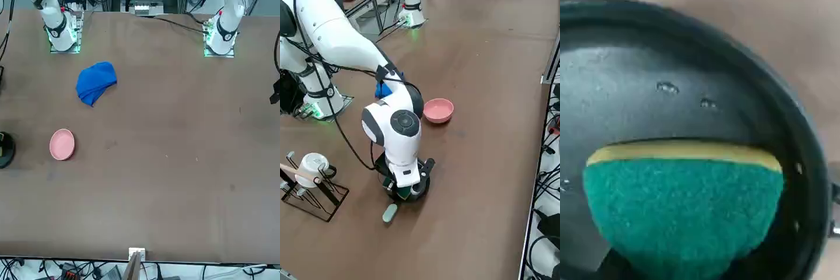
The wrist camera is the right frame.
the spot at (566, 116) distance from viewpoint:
5.7 inches
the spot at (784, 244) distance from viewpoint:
6.1 inches
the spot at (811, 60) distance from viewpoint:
5.4 inches
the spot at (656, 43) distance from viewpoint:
5.1 inches
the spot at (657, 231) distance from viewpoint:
4.8 inches
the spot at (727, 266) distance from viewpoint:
4.9 inches
